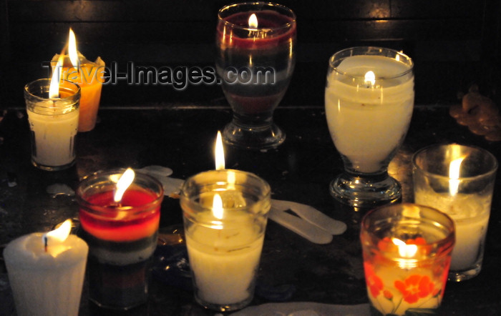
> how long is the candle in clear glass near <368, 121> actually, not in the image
0.5 feet
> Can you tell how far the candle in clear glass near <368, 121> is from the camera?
3.8 feet
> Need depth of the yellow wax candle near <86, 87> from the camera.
4.2 feet
